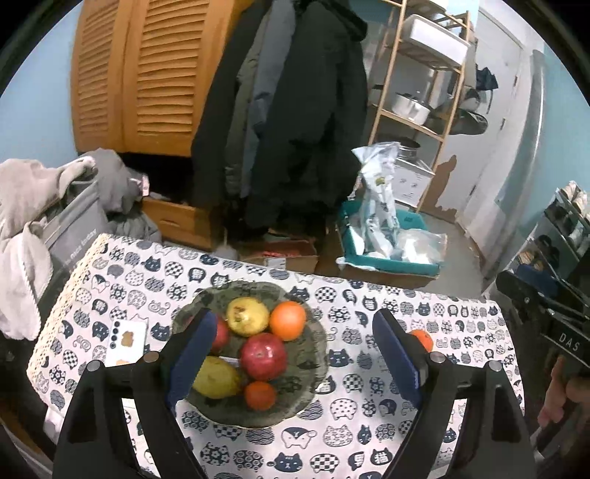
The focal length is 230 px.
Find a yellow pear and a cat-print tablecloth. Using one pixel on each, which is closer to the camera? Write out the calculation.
Yellow pear: pixel (246, 317), depth ≈ 31.0 cm
Cat-print tablecloth: pixel (368, 424), depth ≈ 25.9 cm
Compare the depths: 25.9 < 31.0
Answer: cat-print tablecloth
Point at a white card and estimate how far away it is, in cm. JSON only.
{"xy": [125, 339], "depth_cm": 28.6}
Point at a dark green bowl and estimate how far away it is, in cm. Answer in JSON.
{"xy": [311, 351], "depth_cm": 34.6}
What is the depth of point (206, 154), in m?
0.551
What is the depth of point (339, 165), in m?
0.586
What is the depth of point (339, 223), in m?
0.686
